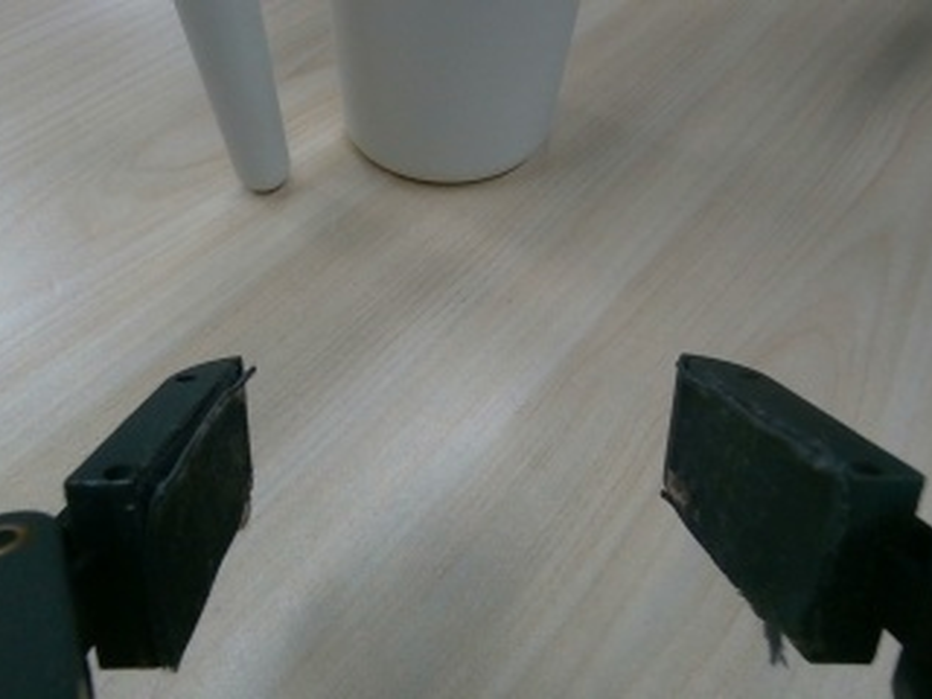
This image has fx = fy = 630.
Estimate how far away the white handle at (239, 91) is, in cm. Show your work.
Physical size ~ 1.7 cm
Endpoints: (212, 99), (271, 82)
Size in the image = sqrt((271 - 212)**2 + (99 - 82)**2) = 61 px
Distance = focal length * physical size / size in the image = 630 * 1.7 / 61 = 17.6 cm
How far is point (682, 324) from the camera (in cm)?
17.0
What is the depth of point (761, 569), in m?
0.077
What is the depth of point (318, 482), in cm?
14.6
